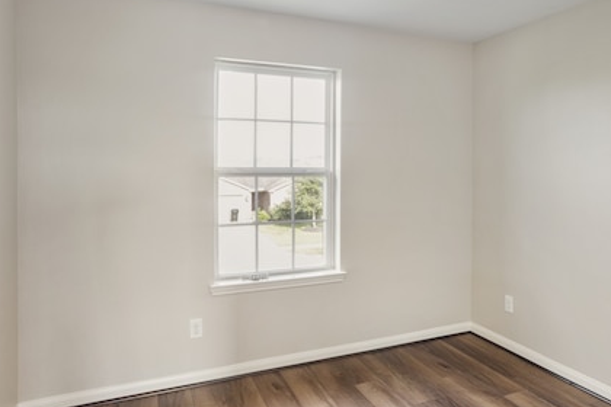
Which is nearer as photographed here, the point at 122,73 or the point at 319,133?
the point at 122,73

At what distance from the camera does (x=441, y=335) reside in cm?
371

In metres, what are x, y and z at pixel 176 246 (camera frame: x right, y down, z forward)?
(-0.79, 0.26, 3.01)

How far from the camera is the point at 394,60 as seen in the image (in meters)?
3.42

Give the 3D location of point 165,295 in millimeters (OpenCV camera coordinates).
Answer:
(-848, 563, 3005)

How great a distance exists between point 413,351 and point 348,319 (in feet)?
1.87

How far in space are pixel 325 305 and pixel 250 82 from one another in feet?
5.49

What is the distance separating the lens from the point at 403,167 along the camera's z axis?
3.52 meters

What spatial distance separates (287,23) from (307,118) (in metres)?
0.67

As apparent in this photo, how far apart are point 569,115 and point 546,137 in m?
0.23

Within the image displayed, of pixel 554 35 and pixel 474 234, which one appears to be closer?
pixel 554 35

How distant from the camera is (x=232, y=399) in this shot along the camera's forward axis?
2.88 m

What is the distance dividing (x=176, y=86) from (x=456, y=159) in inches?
87.0

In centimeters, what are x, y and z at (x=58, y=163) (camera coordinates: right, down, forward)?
(-137, -23, 277)

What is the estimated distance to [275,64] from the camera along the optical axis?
3.15m

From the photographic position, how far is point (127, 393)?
9.71 feet

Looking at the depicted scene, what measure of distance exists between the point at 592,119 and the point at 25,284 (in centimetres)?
345

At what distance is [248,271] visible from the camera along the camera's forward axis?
3.24m

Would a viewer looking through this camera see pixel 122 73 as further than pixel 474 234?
No

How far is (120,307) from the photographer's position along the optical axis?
2.92 metres

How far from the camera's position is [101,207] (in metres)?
2.86
